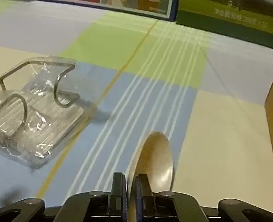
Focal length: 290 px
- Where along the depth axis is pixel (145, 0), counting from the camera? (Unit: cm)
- 37.7 cm
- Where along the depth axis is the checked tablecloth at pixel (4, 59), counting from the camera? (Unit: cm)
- 27.6 cm
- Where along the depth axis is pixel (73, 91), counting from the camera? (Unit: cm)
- 24.7 cm
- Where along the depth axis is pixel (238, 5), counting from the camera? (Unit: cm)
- 34.8 cm
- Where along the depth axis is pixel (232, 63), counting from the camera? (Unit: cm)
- 32.0 cm
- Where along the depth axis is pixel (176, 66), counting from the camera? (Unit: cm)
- 29.8 cm
